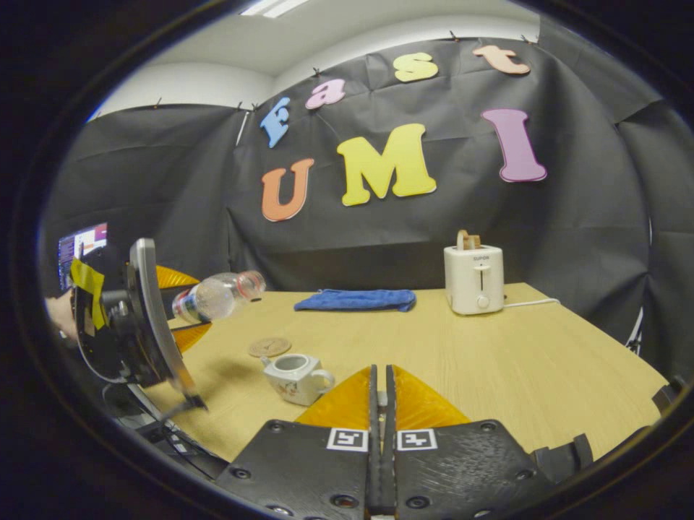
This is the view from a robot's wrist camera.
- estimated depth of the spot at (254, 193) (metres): 1.099
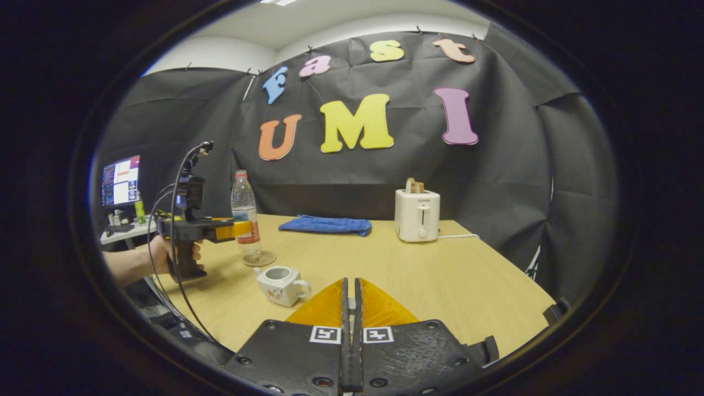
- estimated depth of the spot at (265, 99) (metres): 0.925
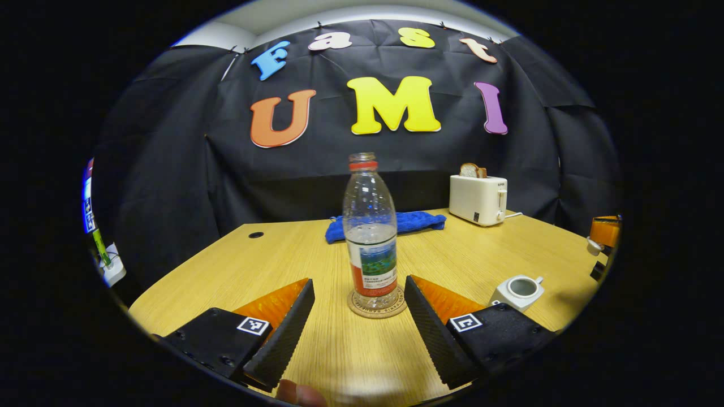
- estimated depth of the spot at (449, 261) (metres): 0.314
